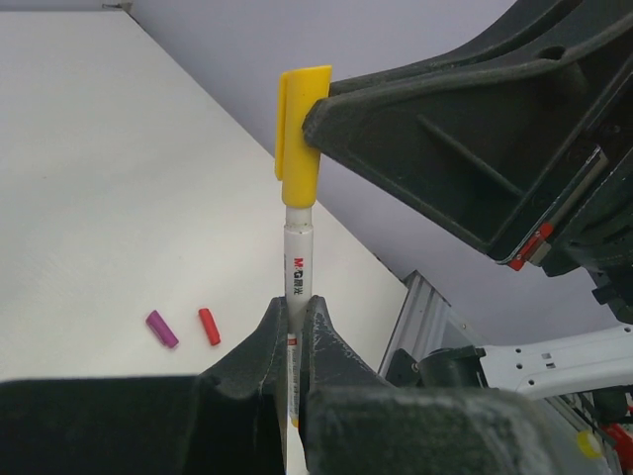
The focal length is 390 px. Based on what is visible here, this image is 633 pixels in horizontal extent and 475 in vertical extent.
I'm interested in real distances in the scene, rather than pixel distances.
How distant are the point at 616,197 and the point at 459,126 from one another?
8.1cm

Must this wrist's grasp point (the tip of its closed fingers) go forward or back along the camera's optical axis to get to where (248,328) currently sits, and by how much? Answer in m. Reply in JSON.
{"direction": "forward", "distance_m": 0.312}

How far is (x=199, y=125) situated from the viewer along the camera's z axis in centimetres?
61.3

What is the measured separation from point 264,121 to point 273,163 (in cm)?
9.3

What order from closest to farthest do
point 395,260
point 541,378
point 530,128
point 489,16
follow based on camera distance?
point 530,128
point 541,378
point 489,16
point 395,260

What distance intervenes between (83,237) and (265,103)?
40.9 cm

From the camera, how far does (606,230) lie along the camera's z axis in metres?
0.171

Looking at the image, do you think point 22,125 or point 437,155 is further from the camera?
point 22,125

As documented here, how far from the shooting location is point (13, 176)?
391 mm

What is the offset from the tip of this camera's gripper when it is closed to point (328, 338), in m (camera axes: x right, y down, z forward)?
(0.010, 0.001, -0.047)

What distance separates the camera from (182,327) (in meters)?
0.411

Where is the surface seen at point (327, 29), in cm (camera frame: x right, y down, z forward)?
(1.0, -32.9, 59.4)

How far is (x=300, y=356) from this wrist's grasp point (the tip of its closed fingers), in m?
0.029

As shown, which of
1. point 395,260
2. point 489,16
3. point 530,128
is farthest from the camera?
point 395,260

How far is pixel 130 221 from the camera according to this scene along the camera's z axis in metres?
0.444

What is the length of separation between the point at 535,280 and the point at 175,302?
585 mm

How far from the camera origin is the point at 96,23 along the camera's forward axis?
59.8 centimetres

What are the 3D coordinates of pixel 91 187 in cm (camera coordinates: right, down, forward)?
(-26.4, -6.1, 43.8)

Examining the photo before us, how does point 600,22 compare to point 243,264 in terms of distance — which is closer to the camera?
point 600,22

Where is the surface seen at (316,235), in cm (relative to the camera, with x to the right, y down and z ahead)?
(-0.9, -1.0, 63.8)

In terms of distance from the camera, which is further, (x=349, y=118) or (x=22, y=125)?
(x=22, y=125)

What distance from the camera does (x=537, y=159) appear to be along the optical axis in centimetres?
13.2

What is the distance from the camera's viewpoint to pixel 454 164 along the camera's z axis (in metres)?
0.129

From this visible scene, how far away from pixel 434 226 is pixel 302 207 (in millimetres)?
599

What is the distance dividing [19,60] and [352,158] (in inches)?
22.15

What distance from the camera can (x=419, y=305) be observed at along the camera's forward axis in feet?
2.261

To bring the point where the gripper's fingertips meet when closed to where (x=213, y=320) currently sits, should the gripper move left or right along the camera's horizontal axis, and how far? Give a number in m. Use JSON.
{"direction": "left", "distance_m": 0.113}
